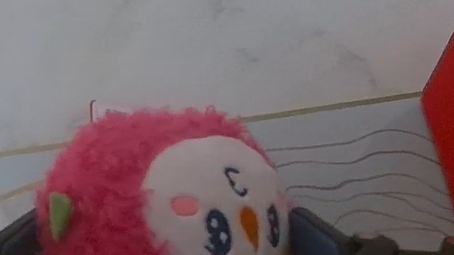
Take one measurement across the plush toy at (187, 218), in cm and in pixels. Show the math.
Physical span ~ 8.1 cm
Opposite edges: (37, 223), (287, 215)
Span in the image = sqrt((287 - 37)**2 + (223 - 215)**2) = 250 px
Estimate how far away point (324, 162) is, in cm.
20.1
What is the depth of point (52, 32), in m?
0.275
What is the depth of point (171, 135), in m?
0.134
